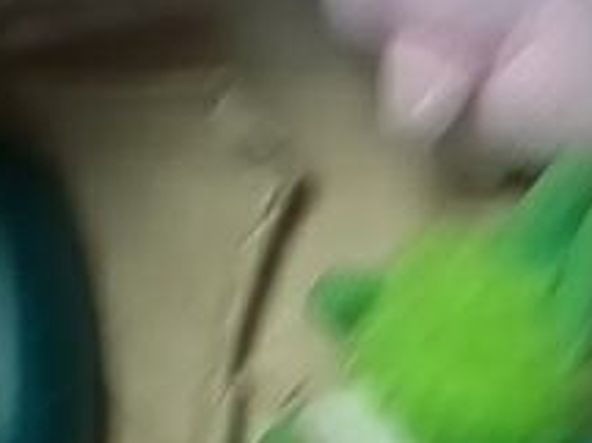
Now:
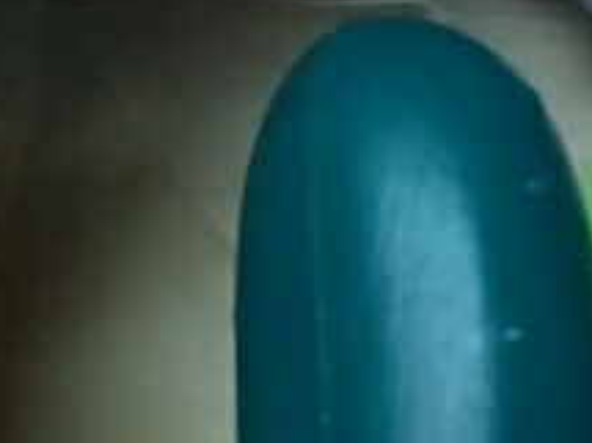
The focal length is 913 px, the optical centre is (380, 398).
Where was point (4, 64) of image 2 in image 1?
out of view
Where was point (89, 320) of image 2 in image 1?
out of view
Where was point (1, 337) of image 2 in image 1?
out of view
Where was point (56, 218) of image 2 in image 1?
out of view
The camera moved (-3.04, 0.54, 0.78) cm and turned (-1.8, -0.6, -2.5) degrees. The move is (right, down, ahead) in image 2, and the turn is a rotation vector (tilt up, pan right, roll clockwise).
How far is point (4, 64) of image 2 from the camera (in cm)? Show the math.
Match in image 1: out of view, so can't triangulate
Estimated depth: about 17.5 cm
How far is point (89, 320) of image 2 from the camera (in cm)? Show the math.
Match in image 1: out of view, so can't triangulate
Estimated depth: about 17.2 cm
